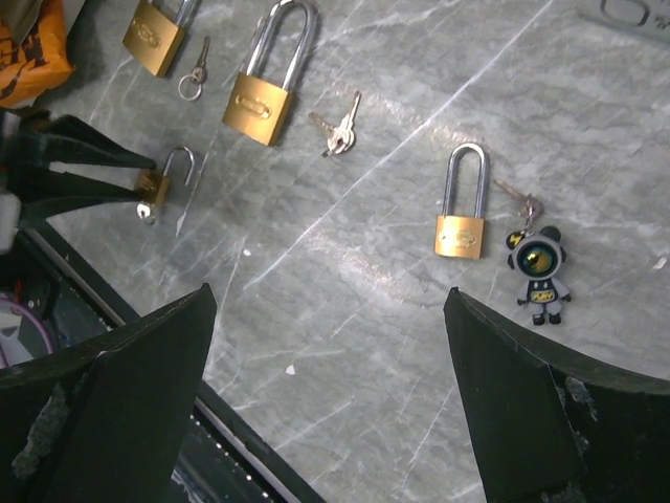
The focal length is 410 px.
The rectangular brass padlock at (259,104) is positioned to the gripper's left.
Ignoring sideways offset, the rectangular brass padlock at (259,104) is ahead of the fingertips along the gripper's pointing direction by 218 millimeters.
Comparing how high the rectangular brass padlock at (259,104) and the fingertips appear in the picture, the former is higher.
